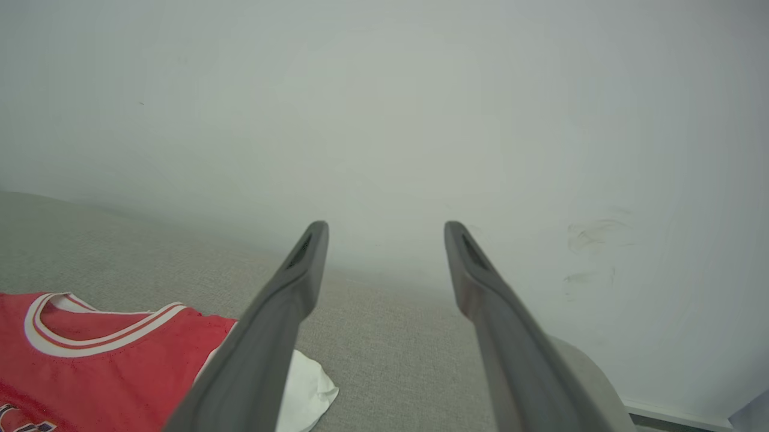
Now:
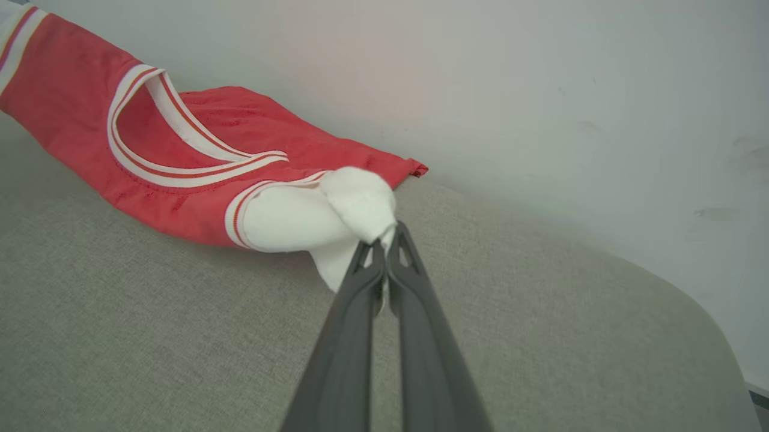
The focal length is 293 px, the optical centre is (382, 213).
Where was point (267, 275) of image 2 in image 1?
hidden
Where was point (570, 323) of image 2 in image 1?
[481, 383]
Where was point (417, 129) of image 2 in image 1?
[352, 238]
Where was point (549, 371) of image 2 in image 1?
[469, 425]
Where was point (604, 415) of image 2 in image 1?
out of view
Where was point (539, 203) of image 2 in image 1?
hidden
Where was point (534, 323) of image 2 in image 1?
[454, 388]
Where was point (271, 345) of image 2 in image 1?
out of view
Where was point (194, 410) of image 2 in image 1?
out of view
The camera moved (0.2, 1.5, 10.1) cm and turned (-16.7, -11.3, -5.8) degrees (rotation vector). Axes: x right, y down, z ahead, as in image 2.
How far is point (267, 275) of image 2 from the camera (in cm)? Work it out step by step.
Match in image 1: hidden, so can't triangulate
Estimated depth ≈ 23.2 cm
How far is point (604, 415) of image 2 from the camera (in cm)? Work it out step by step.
Match in image 1: out of view, so can't triangulate
Estimated depth ≈ 20.8 cm
